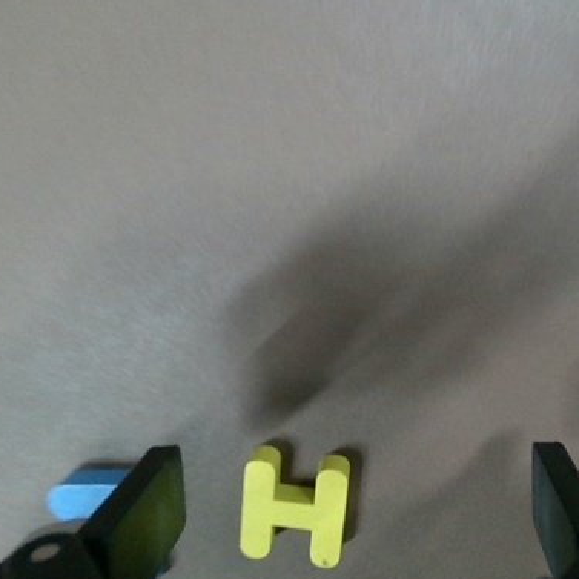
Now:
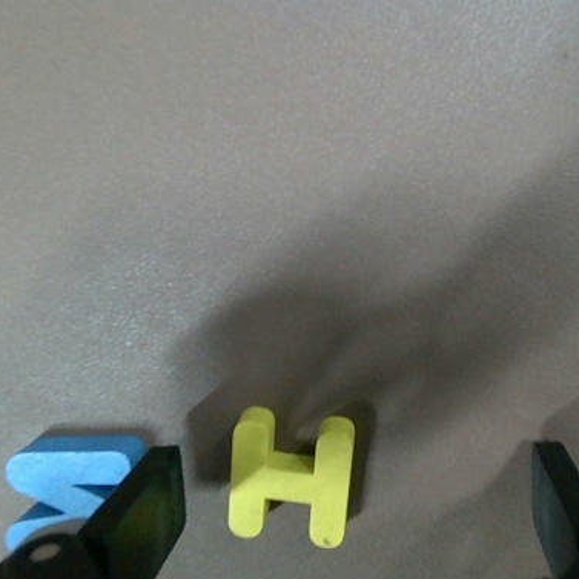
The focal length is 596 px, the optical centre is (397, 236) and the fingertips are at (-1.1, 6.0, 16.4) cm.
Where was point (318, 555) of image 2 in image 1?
[317, 573]
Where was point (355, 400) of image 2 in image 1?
[351, 438]
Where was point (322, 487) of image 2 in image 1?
[321, 515]
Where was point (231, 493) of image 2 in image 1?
[242, 521]
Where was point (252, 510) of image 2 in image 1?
[261, 535]
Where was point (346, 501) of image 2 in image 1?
[342, 526]
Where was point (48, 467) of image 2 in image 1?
[87, 498]
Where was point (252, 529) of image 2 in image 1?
[260, 551]
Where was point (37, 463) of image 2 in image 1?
[77, 494]
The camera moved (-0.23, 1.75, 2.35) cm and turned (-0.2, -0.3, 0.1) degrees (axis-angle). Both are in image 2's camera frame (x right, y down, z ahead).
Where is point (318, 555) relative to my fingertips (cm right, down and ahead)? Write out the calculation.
In image 1: (317, 573)
Lens distortion: small, but there's too little parallax to triangulate reliably
Estimated depth ≈ 15.7 cm
Right of the camera = (x − centre x) × depth / focal length = (318 − 397) × 15.7 / 596 = -2.1 cm
Down from the camera = (y − centre y) × depth / focal length = (555 − 236) × 15.7 / 596 = 8.4 cm
Offset = (right, down, depth) − fingertips = (-2.1, 8.4, 15.7) − (-1.1, 6.0, 16.4) = (-1.0, 2.4, -0.7) cm
Would the fingertips close on that exact spot? no
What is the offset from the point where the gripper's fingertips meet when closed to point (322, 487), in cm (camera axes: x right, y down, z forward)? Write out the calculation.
In image 1: (321, 515)
Lens distortion: small, but there's too little parallax to triangulate reliably
Estimated depth ≈ 14.4 cm
Right of the camera = (x − centre x) × depth / focal length = (322 − 397) × 14.4 / 596 = -1.8 cm
Down from the camera = (y − centre y) × depth / focal length = (487 − 236) × 14.4 / 596 = 6.1 cm
Offset = (right, down, depth) − fingertips = (-1.8, 6.1, 14.4) − (-1.1, 6.0, 16.4) = (-0.7, 0.1, -2.0) cm
Would the fingertips close on that exact spot? yes
